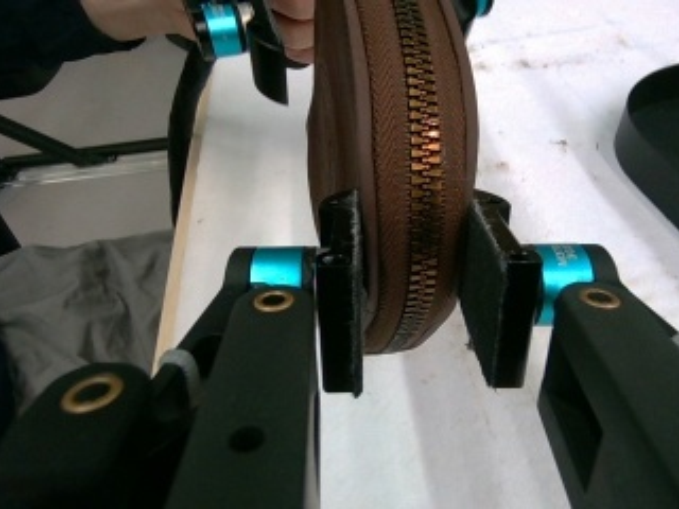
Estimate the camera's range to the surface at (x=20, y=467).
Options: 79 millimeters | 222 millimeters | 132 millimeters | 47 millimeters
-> 47 millimeters
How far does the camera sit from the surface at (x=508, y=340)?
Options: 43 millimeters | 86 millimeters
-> 86 millimeters
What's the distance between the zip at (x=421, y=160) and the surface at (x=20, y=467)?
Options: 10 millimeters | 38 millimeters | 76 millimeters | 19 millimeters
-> 76 millimeters
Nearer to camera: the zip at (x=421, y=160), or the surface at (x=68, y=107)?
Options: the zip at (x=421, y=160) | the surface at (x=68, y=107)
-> the zip at (x=421, y=160)
